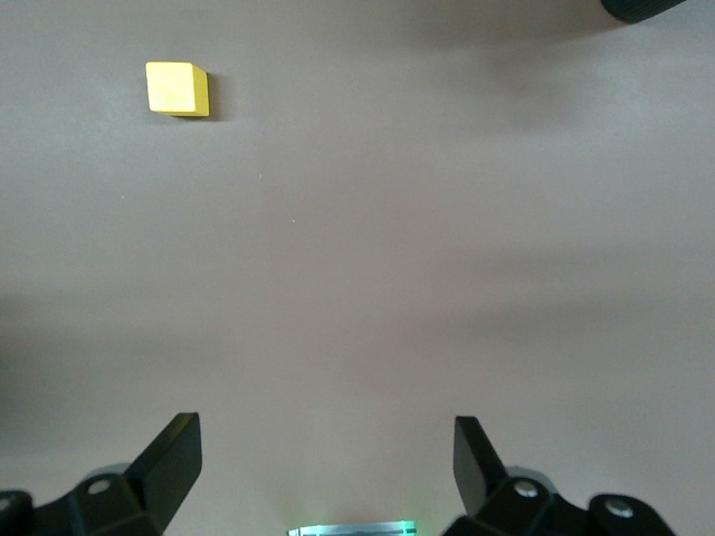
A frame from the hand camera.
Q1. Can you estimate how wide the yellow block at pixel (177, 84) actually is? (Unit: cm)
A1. 6.1 centimeters.

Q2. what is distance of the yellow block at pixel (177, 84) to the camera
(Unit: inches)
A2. 17.9 inches.

